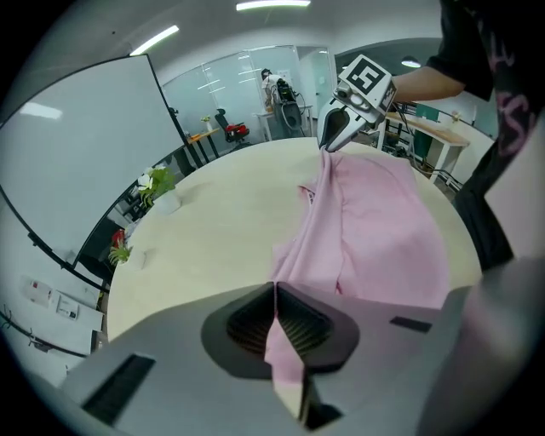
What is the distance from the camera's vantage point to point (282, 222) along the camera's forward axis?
0.734ft

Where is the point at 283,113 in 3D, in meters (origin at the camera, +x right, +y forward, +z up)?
(0.176, 1.924, 1.908)

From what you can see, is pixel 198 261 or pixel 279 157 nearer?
pixel 198 261

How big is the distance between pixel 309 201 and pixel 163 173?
1.286 ft

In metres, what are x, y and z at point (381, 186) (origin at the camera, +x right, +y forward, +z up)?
(0.229, 0.222, 0.072)

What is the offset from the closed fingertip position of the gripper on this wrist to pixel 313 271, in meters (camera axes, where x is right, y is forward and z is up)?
(0.039, 0.030, -0.007)

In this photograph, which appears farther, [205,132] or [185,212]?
[205,132]

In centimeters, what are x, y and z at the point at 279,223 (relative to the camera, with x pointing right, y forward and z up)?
(1.1, 22.4, -0.7)

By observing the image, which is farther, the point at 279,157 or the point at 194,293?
the point at 279,157

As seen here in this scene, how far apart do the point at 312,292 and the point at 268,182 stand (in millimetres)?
284

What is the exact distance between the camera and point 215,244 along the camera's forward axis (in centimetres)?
22.5

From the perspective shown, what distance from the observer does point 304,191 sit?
0.843ft

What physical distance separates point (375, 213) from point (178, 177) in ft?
13.242

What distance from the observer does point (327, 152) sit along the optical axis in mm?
235

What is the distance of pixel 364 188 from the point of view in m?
0.226

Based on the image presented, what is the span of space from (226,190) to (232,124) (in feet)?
10.501

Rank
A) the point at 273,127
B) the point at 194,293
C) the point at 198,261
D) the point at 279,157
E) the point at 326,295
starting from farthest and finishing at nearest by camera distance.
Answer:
the point at 273,127 > the point at 279,157 > the point at 198,261 > the point at 194,293 > the point at 326,295

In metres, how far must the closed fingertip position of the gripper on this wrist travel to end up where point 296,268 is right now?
0.036

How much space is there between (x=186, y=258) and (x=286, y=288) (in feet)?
0.712

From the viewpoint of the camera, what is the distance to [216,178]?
0.423 metres

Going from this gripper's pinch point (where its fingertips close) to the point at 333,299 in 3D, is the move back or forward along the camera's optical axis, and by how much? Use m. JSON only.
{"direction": "back", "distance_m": 0.039}

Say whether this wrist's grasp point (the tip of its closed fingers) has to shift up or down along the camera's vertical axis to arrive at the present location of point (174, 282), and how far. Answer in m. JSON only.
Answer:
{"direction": "down", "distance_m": 0.061}

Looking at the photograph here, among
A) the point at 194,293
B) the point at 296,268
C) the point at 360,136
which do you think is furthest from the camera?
the point at 360,136

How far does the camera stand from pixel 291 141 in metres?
0.519

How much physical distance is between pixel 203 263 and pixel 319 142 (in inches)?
12.77

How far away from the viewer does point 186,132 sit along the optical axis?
100.16 inches

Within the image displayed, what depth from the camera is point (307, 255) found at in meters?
0.148
